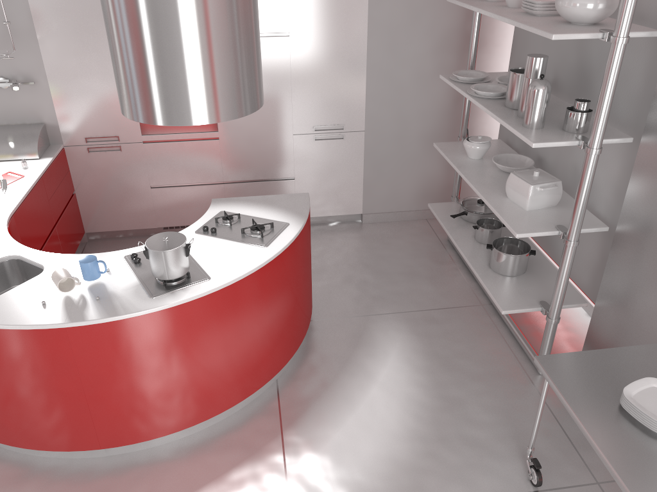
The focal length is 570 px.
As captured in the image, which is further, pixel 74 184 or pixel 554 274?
pixel 74 184

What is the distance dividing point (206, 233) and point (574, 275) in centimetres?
228

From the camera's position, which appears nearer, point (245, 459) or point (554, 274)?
point (245, 459)

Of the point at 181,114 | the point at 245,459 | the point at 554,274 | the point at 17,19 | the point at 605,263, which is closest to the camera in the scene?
the point at 181,114

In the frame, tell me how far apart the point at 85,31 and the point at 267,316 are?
259 centimetres

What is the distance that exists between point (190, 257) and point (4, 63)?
2434 millimetres

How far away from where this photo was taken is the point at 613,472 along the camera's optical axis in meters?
2.04

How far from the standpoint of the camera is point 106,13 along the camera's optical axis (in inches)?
88.6

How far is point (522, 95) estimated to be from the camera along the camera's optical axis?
3.11m

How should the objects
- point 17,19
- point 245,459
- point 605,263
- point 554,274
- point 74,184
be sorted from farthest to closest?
point 74,184, point 17,19, point 554,274, point 605,263, point 245,459

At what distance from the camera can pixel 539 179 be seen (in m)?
3.28

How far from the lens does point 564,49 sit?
350cm

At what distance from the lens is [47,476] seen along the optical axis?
282 cm

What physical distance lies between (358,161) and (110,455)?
2.99 m

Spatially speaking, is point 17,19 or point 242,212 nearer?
point 242,212

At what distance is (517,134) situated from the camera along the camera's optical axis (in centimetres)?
296

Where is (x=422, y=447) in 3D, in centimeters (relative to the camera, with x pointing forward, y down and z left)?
(297, 105, -49)

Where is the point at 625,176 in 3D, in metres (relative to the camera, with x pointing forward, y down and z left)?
(3.02, -0.37, -1.58)

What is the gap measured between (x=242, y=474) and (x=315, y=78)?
9.77 feet

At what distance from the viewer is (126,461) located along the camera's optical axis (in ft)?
9.49

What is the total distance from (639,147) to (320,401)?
7.01 feet

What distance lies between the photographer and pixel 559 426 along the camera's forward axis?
308 cm

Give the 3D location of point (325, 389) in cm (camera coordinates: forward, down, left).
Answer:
(333, 84, 2)
